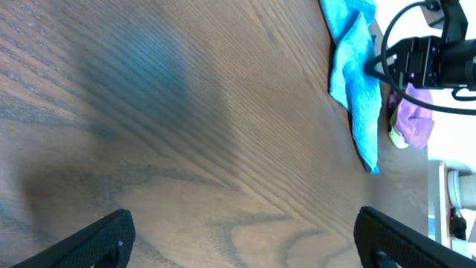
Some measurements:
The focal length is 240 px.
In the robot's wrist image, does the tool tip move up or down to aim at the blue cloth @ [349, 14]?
Up.
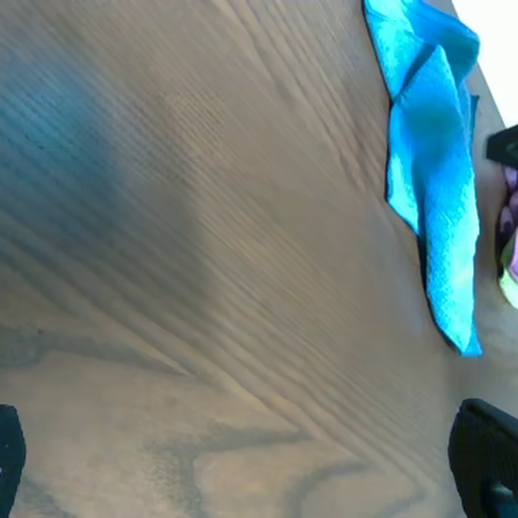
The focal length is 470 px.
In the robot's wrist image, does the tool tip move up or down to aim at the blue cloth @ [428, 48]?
Up.
